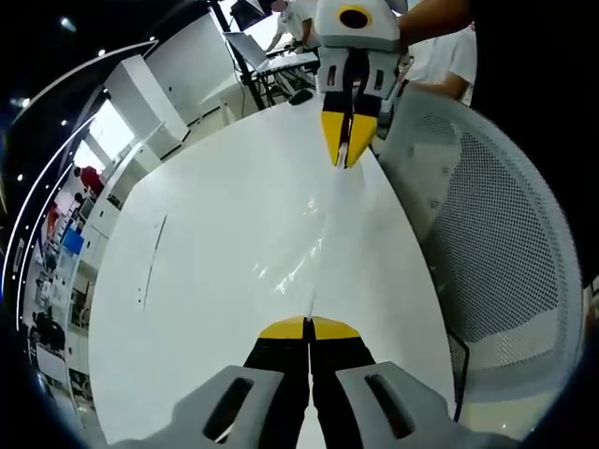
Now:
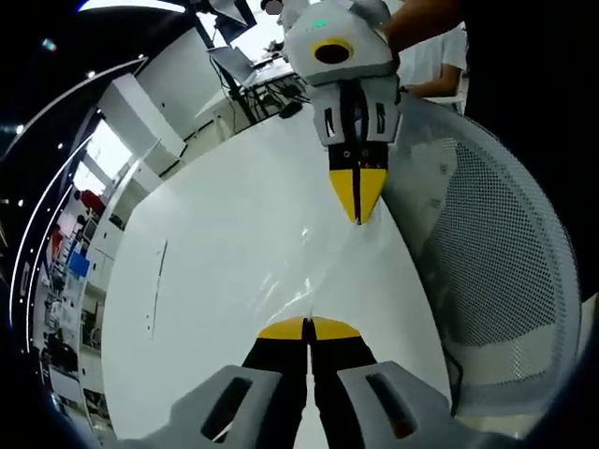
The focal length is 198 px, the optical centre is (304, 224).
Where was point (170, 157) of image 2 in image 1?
[173, 141]
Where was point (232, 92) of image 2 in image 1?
[244, 76]
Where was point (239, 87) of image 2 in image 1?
[251, 72]
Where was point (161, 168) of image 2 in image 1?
[162, 152]
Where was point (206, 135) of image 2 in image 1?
[210, 121]
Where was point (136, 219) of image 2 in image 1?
[134, 196]
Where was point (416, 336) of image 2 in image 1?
[419, 321]
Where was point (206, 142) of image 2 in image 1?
[210, 128]
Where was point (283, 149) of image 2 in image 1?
[291, 133]
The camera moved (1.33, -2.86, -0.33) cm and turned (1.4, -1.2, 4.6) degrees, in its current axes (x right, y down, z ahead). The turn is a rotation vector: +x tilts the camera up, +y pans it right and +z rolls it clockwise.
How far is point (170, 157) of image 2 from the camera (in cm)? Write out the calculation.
In image 1: (173, 141)
Lens distortion: too large to triangulate
Depth by eye ≈ 310.7 cm
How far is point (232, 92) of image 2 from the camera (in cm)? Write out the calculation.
In image 1: (244, 76)
Lens distortion: too large to triangulate
Depth by eye ≈ 72.4 cm
